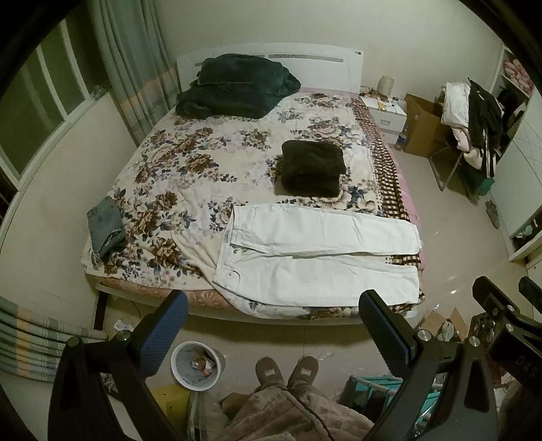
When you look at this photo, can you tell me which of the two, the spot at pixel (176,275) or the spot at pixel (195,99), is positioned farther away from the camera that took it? spot at pixel (195,99)
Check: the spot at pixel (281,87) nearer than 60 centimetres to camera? no
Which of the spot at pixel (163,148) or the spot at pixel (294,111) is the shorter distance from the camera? spot at pixel (163,148)
